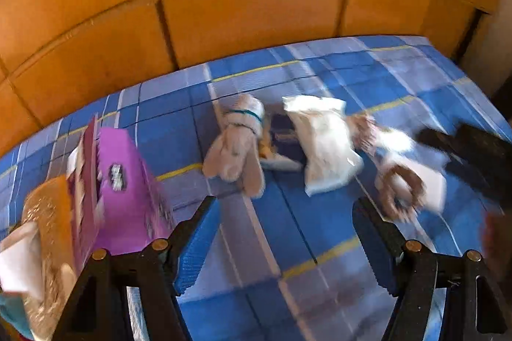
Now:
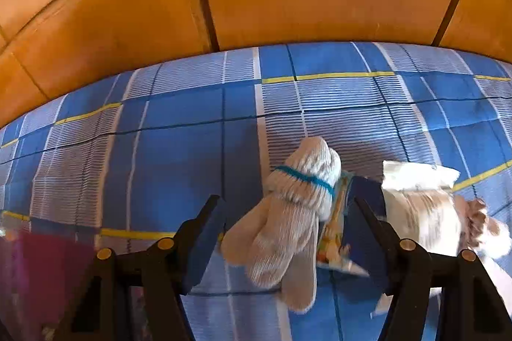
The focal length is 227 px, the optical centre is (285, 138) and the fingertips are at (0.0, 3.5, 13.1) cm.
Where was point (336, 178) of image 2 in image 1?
[261, 112]
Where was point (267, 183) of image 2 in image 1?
[223, 123]
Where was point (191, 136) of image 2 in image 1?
[173, 118]
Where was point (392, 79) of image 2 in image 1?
[297, 65]
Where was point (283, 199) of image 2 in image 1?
[233, 125]
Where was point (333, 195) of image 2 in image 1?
[262, 122]
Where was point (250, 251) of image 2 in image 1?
[219, 162]
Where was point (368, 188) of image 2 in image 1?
[282, 119]
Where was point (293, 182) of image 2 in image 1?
[236, 115]
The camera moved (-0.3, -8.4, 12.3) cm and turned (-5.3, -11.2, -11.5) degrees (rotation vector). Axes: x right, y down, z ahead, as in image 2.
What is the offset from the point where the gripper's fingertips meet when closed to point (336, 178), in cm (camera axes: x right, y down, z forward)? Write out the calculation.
Match in image 1: (261, 112)
Lens distortion: small
Without the rotation = (261, 112) rotated by (5.3, 11.2, 11.5) degrees = (313, 91)
Disparity in y = 91 - 178 = -87 px
Pixels from centre = 91 - 138 = -47 px
Depth = (focal length * move down - pixels from centre * move ahead) / disparity = (227 * (-8.4) - (-47) * 12.3) / (-87) = (-1906.8 - (-578.1)) / (-87) = -1328.7 / (-87) = 15.3 cm
Right of the camera = (x - centre x) * depth / focal length = (336 - 285) * 15.3 / 227 = 3.4 cm
Down from the camera = (y - centre y) * depth / focal length = (178 - 138) * 15.3 / 227 = 2.7 cm
From the fingertips = (right, down, depth) - fingertips = (3.4, 2.7, 15.3) - (0.0, 3.5, 13.1) = (3.4, -0.8, 2.2) cm
Between the fingers? no
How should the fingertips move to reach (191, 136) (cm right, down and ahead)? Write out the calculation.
Match in image 1: (173, 118)
Lens distortion: too large to triangulate
Depth by eye ~ 20.5 cm
Right of the camera ~ -9.1 cm
Down from the camera ~ -0.2 cm
From the fingertips = (right, down, depth) - fingertips = (-9.1, -0.2, 20.5) - (0.0, 3.5, 13.1) = (-9.1, -3.7, 7.4) cm
Between the fingers? no
